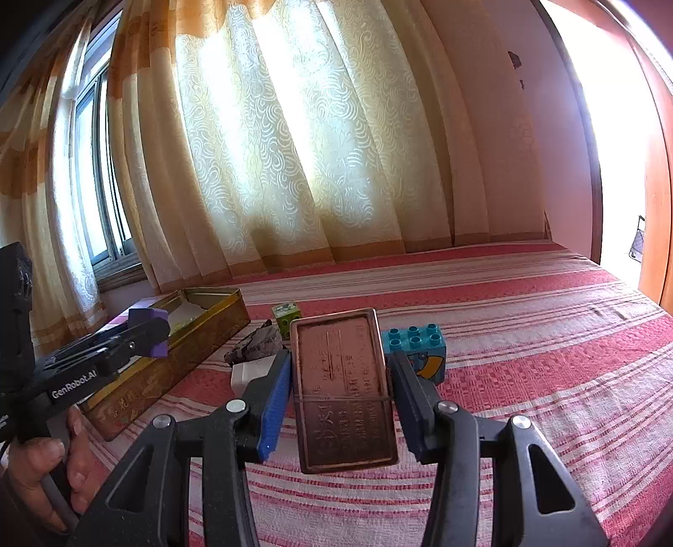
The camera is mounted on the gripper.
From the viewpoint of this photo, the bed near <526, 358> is 18.5 centimeters away.
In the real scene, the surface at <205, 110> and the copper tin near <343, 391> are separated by 63.5 centimeters, point to point.
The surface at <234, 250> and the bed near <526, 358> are 57.8 centimeters apart.
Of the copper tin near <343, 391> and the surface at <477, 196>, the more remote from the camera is the surface at <477, 196>.
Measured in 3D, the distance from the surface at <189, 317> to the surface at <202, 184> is 29.5 centimeters.
